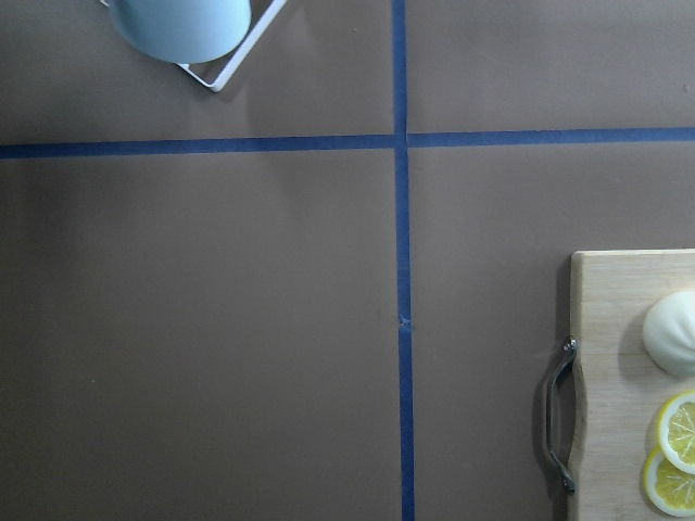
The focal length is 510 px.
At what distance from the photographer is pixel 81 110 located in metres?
0.36

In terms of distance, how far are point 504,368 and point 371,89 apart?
22.6cm

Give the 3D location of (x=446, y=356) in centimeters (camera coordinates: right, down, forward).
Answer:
(7.3, 6.9, 37.4)

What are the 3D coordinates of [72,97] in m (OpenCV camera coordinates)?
(-0.198, -0.120, 0.362)

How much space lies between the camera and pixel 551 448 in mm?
371

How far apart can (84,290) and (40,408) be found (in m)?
0.10

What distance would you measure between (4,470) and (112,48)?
32.5 centimetres

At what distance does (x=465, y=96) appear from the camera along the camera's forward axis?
1.187 feet

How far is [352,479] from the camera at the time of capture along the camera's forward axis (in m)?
0.38

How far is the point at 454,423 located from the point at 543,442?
0.224ft

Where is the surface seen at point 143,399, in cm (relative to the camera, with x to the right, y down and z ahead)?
(-15.2, 10.2, 37.7)

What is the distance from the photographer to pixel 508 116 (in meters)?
0.36

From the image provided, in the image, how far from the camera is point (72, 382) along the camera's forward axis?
0.38 meters

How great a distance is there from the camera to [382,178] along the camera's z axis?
0.37 meters

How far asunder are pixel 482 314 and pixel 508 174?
10.4cm

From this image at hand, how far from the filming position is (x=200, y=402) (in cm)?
37.7

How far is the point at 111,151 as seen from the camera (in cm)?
36.5
